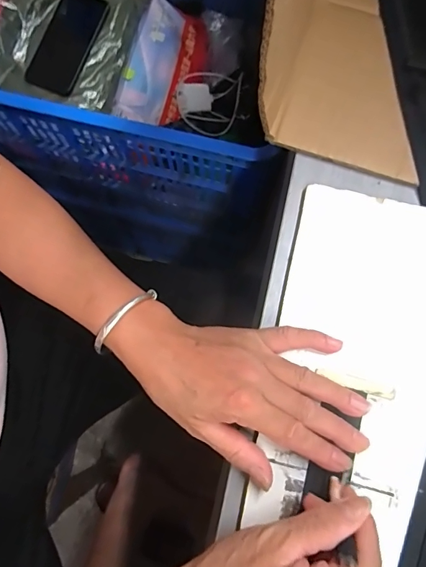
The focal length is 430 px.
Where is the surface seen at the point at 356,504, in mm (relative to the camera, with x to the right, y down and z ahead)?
(86, 132, 254)

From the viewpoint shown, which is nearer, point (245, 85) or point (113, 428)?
point (245, 85)

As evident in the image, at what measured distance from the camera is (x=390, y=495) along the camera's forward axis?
298mm

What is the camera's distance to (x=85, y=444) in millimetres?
1005

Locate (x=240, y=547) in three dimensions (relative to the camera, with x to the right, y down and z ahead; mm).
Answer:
(16, 154, 247)

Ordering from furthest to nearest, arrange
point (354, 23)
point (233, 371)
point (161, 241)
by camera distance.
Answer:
point (161, 241), point (354, 23), point (233, 371)

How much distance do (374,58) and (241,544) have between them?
16.94 inches

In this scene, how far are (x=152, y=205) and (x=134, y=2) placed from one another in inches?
13.01

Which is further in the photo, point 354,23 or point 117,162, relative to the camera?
point 117,162

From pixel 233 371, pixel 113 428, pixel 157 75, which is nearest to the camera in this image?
pixel 233 371

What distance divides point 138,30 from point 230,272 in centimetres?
46.0

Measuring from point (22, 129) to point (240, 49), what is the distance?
44.9cm

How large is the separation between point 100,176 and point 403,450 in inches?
24.84

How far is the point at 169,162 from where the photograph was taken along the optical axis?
0.619 m

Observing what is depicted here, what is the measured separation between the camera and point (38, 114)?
555 millimetres

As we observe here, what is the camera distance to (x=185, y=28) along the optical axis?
774 millimetres

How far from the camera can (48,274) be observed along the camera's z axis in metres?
0.337

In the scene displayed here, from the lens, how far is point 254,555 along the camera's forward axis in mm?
240

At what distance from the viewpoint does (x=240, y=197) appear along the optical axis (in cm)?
74.4

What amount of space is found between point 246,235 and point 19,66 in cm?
46.2

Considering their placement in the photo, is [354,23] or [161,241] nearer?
[354,23]

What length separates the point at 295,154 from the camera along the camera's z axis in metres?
0.377

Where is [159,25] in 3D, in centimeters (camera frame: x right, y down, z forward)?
(-9.3, -45.0, 75.3)
